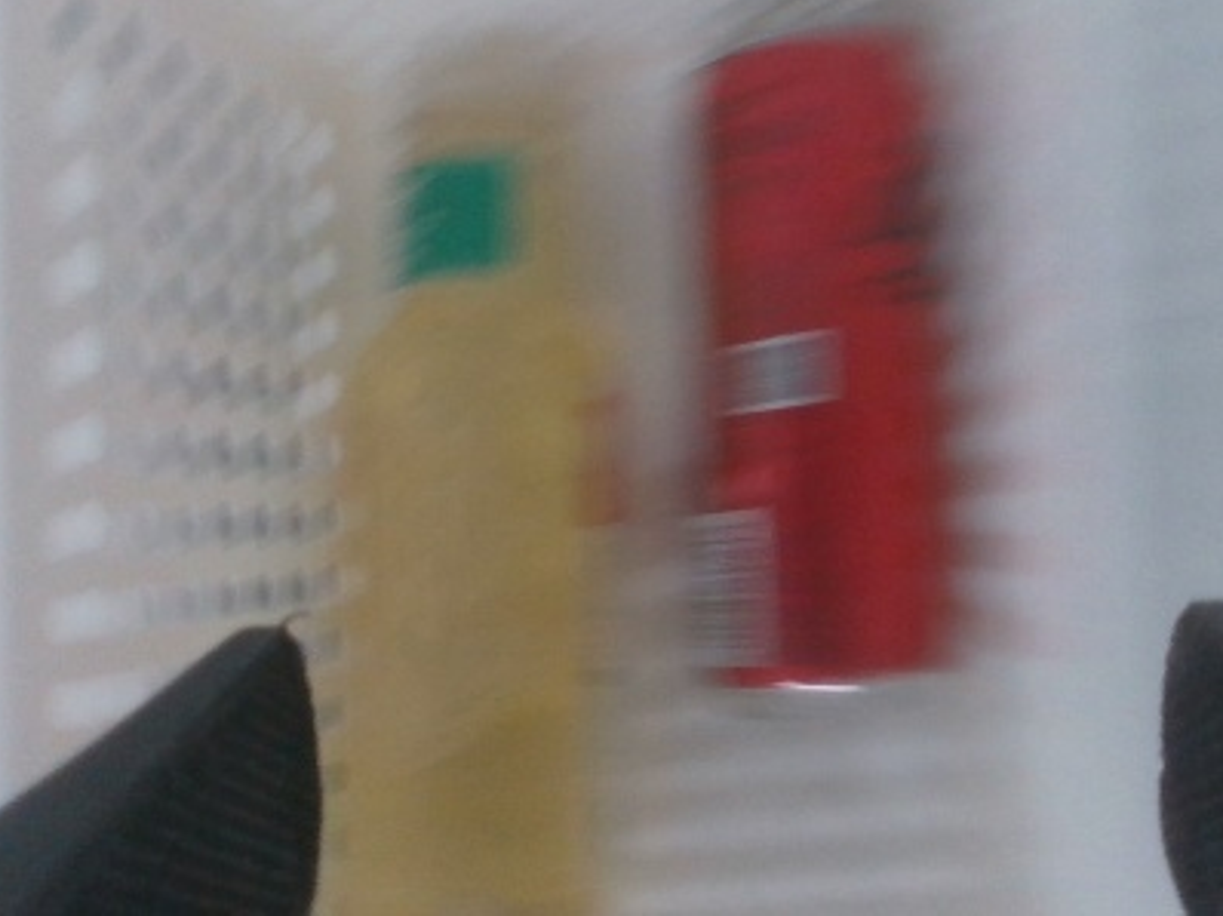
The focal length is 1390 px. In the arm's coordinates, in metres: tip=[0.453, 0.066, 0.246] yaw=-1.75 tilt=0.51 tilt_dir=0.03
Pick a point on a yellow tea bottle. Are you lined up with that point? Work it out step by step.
Yellow tea bottle: pixel (462, 487)
Where the gripper would land: (828, 598)
Error right in the image ≈ -0.080 m
Error up in the image ≈ 0.027 m
Image right, in the arm's axes = (cos(yaw), sin(yaw)) = (cos(-1.75), sin(-1.75)) = (-0.178, -0.984)
Image up, in the arm's axes = (-sin(yaw), cos(yaw)) = (0.984, -0.178)
Move = error right × image right + error up × image up = -0.080 × (-0.178, -0.984) + 0.027 × (0.984, -0.178) = (0.041, 0.074) m
Target = tip + move = (0.453, 0.066) + (0.041, 0.074) = (0.494, 0.140) m
Distance to move = √(0.041² + 0.074²) = 0.085 m
Lined up (within 0.02 m)? 0.085 ≥ 0.02, so no
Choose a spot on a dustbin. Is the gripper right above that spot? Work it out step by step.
Dustbin: pixel (170, 394)
Where the gripper would land: (828, 598)
Error right in the image ≈ -0.133 m
Error up in the image ≈ 0.049 m
Image right, in the arm's axes = (cos(yaw), sin(yaw)) = (cos(-1.75), sin(-1.75)) = (-0.178, -0.984)
Image up, in the arm's axes = (-sin(yaw), cos(yaw)) = (0.984, -0.178)
Move = error right × image right + error up × image up = -0.133 × (-0.178, -0.984) + 0.049 × (0.984, -0.178) = (0.072, 0.122) m
Target = tip + move = (0.453, 0.066) + (0.072, 0.122) = (0.525, 0.188) m
Distance to move = √(0.072² + 0.122²) = 0.142 m
Lined up (within 0.02 m)? 0.142 ≥ 0.02, so no
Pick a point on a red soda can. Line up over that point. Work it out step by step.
Red soda can: pixel (821, 364)
Where the gripper would land: (828, 598)
Error right in the image ≈ 0.002 m
Error up in the image ≈ 0.050 m
Image right, in the arm's axes = (cos(yaw), sin(yaw)) = (cos(-1.75), sin(-1.75)) = (-0.178, -0.984)
Image up, in the arm's axes = (-sin(yaw), cos(yaw)) = (0.984, -0.178)
Move = error right × image right + error up × image up = 0.002 × (-0.178, -0.984) + 0.050 × (0.984, -0.178) = (0.049, -0.011) m
Target = tip + move = (0.453, 0.066) + (0.049, -0.011) = (0.502, 0.055) m
Distance to move = √(0.049² + (-0.011)²) = 0.050 m
Lined up before the move (within 0.02 m)? 0.050 ≥ 0.02, so no
